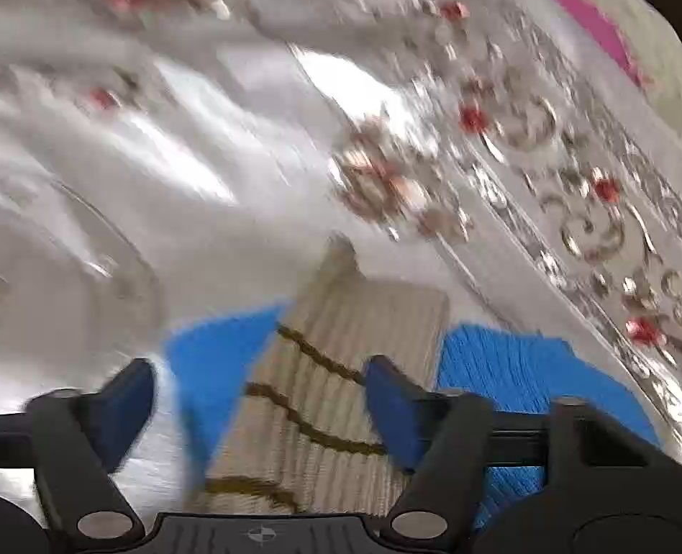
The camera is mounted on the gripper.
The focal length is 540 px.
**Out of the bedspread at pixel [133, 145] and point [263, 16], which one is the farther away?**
Between the bedspread at pixel [133, 145] and point [263, 16], the one lying at greater depth is point [263, 16].

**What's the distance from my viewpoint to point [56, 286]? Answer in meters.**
Relative to the camera, point [56, 286] sits at a depth of 0.225m.

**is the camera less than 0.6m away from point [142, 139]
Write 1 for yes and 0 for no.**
1

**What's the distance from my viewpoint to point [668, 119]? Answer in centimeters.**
The distance from the camera to point [668, 119] is 36.9cm.

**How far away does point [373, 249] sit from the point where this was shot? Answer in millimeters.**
The estimated depth of point [373, 249] from the camera is 289mm.

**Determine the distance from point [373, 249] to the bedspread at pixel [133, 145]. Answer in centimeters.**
The estimated distance from the bedspread at pixel [133, 145] to point [373, 249] is 15.1cm.

